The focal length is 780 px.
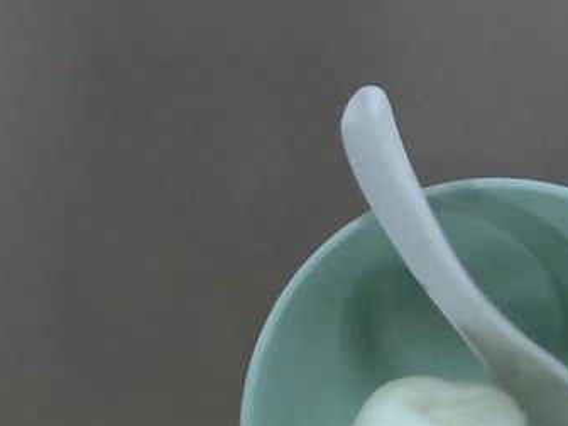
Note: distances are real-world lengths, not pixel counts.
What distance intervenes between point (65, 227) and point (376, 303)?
132 millimetres

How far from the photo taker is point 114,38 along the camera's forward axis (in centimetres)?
32.4

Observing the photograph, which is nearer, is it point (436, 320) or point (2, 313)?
point (436, 320)

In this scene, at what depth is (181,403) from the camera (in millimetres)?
277

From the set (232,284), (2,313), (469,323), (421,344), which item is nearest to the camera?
(469,323)

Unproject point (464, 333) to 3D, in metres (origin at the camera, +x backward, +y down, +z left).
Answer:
(-0.227, 0.036, -0.053)

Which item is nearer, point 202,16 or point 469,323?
point 469,323

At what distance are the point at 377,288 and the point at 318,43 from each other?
0.106m

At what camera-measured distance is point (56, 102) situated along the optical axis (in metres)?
0.324

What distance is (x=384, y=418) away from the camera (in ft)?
0.731

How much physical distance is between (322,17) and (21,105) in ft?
0.418

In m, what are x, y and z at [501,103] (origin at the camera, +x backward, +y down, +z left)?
(-0.272, -0.038, -0.076)

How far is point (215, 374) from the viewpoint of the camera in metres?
0.276

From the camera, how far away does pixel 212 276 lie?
28.6 centimetres

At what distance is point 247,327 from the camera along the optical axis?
0.908ft

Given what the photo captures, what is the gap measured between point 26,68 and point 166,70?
0.062 meters

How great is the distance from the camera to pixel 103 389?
28.7 cm

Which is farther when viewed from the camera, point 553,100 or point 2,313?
point 2,313

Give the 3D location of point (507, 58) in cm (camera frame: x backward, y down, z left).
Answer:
(-27.5, -5.5, -8.0)

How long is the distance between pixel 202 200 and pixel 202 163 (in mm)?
15

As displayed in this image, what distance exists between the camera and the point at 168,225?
29.6cm

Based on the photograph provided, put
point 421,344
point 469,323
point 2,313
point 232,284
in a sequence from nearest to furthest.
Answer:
point 469,323 → point 421,344 → point 232,284 → point 2,313

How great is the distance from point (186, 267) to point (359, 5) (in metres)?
0.118
